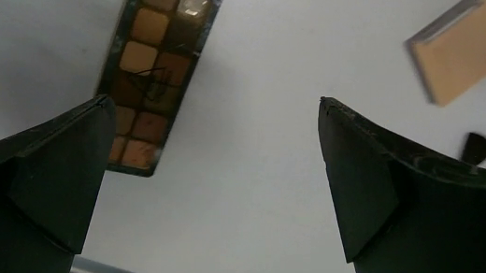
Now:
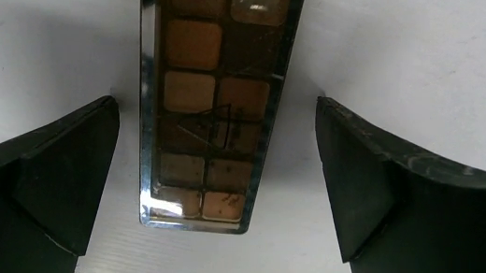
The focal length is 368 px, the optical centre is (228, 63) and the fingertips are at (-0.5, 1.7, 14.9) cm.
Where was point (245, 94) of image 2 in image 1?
[174, 64]
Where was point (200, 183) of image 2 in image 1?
[127, 132]
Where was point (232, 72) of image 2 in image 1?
[169, 48]
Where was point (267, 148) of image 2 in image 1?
[179, 106]
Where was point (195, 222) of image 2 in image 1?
[115, 166]
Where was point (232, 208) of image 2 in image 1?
[144, 157]
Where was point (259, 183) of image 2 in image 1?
[168, 136]
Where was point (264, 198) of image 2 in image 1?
[169, 149]
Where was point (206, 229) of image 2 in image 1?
[122, 171]
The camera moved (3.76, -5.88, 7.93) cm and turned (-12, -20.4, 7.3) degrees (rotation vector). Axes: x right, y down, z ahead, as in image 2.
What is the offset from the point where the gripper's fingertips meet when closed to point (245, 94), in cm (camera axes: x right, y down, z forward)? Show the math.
Match in image 1: (174, 64)
Lens distortion: small
Without the rotation = (174, 64) rotated by (12, 20.4, -7.3) degrees = (302, -17)
Disparity in y = -17 - 94 = -111 px
Pixels from centre = -17 - 63 = -80 px
Depth = (focal length * move down - pixels from centre * move ahead) / disparity = (368 * (-5.88) - (-80) * 7.93) / (-111) = (-2163.84 - (-634.4)) / (-111) = -1529.44 / (-111) = 13.8 cm
Right of the camera = (x - centre x) * depth / focal length = (245 - 228) * 13.8 / 368 = 0.6 cm
Down from the camera = (y - centre y) * depth / focal length = (94 - 63) * 13.8 / 368 = 1.2 cm
Offset = (right, down, depth) - fingertips = (0.6, 1.2, 13.8) - (-0.5, 1.7, 14.9) = (1.1, -0.5, -1.1) cm
Between the fingers? maybe
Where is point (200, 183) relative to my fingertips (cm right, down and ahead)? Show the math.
Match in image 1: (127, 132)
Lens distortion: small
Without the rotation = (127, 132) rotated by (12, 20.4, -7.3) degrees = (266, 56)
Disparity in y = 56 - 183 = -127 px
Pixels from centre = 56 - 63 = -7 px
Depth = (focal length * move down - pixels from centre * move ahead) / disparity = (368 * (-5.88) - (-7) * 7.93) / (-127) = (-2163.84 - (-55.51)) / (-127) = -2108.33 / (-127) = 16.6 cm
Right of the camera = (x - centre x) * depth / focal length = (200 - 228) * 16.6 / 368 = -1.3 cm
Down from the camera = (y - centre y) * depth / focal length = (183 - 63) * 16.6 / 368 = 5.4 cm
Offset = (right, down, depth) - fingertips = (-1.3, 5.4, 16.6) - (-0.5, 1.7, 14.9) = (-0.8, 3.7, 1.7) cm
Between the fingers? no
